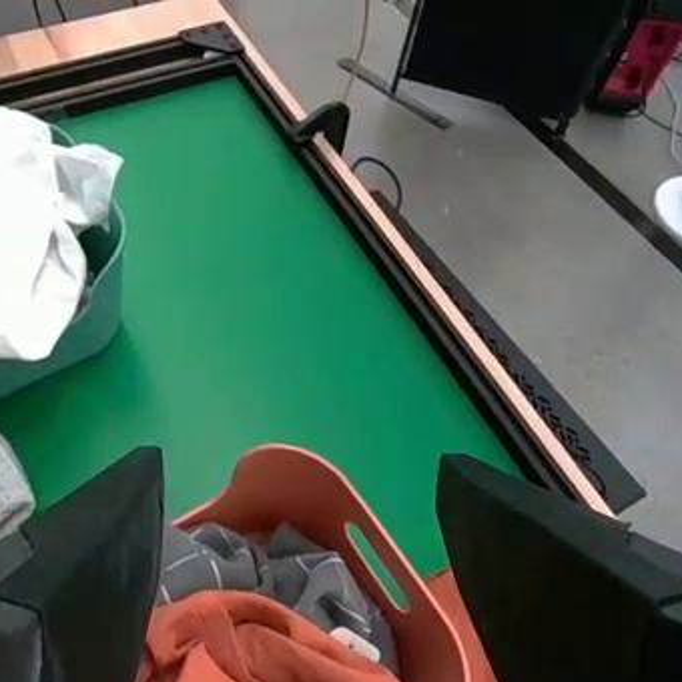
**Question:** What planar move lines the claw up with the rust-orange towel at pixel x=243, y=664, no forward motion?
**Answer:** left 13 mm, down 211 mm

**Question:** In this image, how far are the gripper's fingertips from the dark grey towel at pixel x=287, y=570?
**Answer:** about 307 mm

**Question:** how far till the fingertips are even with the rust-orange towel at pixel x=243, y=664
**Answer:** about 169 mm

**Question:** Hand frame: the orange basket at pixel x=287, y=490's up/down offset from the tool axis?
**Answer:** down 164 mm

